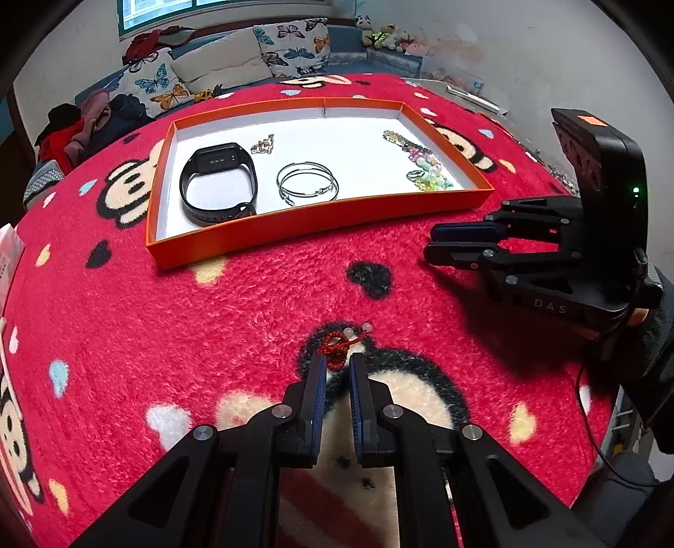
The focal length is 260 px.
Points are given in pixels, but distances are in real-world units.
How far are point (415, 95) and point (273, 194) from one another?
41.2 cm

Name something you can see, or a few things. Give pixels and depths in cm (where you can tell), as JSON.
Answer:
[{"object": "gold chain", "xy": [262, 144]}, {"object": "black watch band", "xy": [219, 185]}, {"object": "orange tray", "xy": [319, 219], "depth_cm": 16.9}, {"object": "red braided cord", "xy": [337, 345]}]

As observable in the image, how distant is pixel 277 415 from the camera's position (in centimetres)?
7.7

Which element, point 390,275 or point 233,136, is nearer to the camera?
point 390,275

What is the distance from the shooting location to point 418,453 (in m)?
0.060

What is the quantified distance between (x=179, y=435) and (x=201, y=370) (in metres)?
0.042

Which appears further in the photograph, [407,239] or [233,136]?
[233,136]

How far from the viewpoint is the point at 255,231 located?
0.155 meters

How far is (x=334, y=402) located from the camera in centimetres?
13.1

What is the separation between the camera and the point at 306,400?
8.6cm

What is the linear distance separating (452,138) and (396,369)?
0.339m

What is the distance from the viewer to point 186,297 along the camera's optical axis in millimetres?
147

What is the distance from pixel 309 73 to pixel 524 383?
1957mm

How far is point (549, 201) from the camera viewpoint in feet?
0.472

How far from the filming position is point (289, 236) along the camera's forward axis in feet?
0.575

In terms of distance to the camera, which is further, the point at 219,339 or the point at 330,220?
the point at 330,220

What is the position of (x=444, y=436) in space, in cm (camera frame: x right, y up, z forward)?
(3.5, -4.6, 7.0)

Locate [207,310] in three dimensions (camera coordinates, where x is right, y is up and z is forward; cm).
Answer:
(-8.0, -1.1, 14.5)
